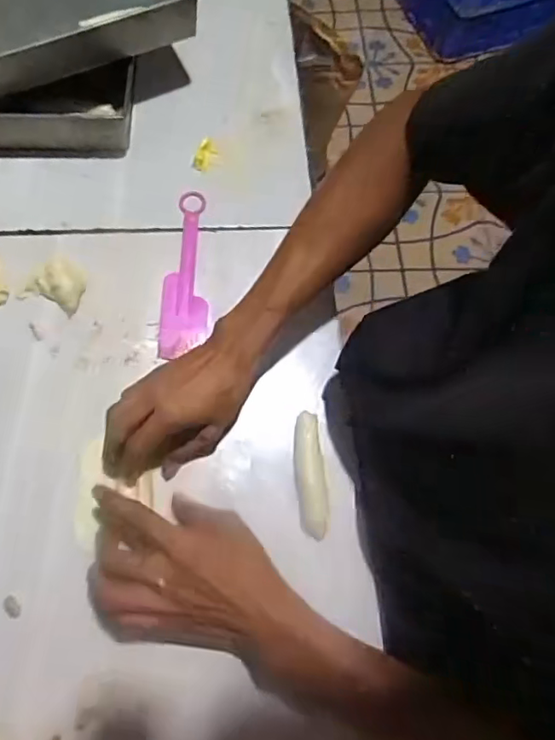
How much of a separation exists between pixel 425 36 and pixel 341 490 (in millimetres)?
1895

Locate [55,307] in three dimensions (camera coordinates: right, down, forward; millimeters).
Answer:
(-224, -68, 518)

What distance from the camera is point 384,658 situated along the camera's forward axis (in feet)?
1.38

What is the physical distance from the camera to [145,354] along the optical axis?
0.52 meters

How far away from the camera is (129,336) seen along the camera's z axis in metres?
0.52

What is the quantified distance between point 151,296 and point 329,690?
0.34 meters

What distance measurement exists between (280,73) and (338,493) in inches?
18.92

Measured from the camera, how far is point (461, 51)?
1882mm

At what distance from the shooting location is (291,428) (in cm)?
52.0

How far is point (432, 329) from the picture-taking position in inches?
17.85

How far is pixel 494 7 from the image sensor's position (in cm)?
185.5

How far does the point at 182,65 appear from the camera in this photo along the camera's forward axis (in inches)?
23.75

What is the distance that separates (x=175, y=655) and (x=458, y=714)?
19.9 cm

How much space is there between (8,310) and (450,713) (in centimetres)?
46.2

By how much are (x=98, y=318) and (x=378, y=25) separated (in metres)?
1.80

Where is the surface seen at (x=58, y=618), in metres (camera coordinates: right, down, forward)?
(-0.179, 0.187, 0.454)

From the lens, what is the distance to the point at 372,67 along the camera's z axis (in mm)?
1714

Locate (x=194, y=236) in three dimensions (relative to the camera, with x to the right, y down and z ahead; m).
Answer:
(-0.091, -0.147, 0.557)
